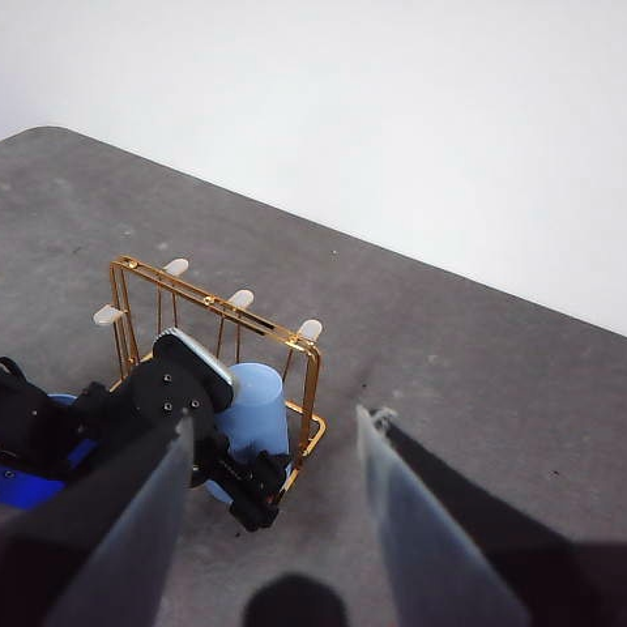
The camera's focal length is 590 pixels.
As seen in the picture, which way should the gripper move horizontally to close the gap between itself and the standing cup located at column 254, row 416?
Left.

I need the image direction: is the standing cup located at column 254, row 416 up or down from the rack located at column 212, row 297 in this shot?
Down.

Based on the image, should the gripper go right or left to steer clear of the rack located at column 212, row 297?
Right.

